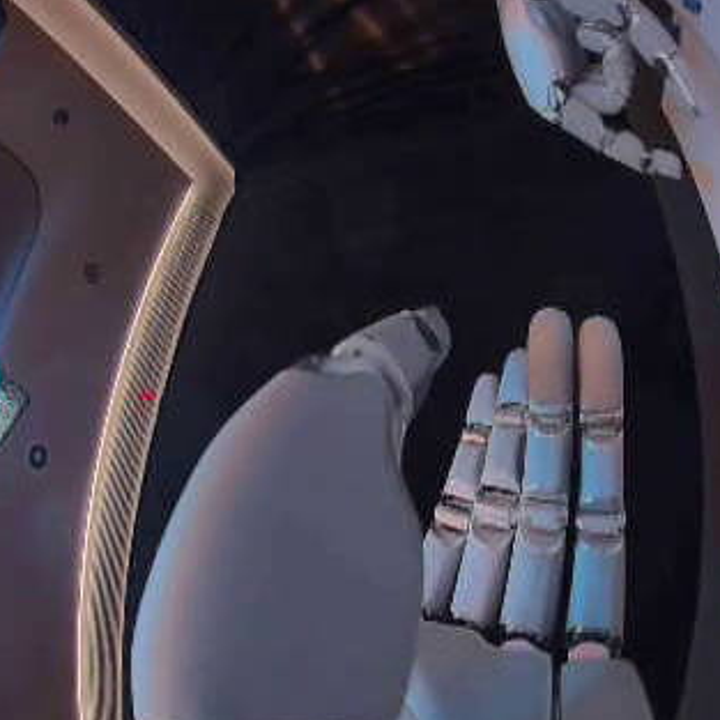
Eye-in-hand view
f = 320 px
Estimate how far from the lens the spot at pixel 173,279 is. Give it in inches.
47.3 in
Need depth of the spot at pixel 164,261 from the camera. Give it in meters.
1.184 m
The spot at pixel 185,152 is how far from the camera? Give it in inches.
51.4 in
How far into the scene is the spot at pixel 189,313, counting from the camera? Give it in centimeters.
121.8 cm
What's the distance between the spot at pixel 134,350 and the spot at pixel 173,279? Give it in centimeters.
30.7 cm
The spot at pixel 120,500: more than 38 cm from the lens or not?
yes
